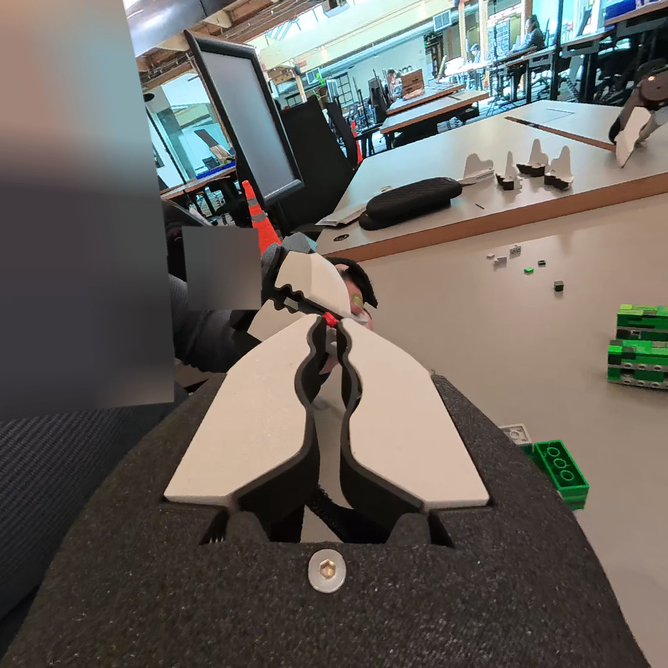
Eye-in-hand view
Measured from the camera, point 204,191 is 3849mm away.
Checking point 563,157 against point 649,486, the farther from the camera turns out to be point 563,157.
The camera sees point 296,439 at a depth of 74mm.
The range from the camera to point 583,463 is 225mm.
The distance from the camera to point 186,429 is 76mm.
In this image, the depth of point 255,471 is roughly 67mm.
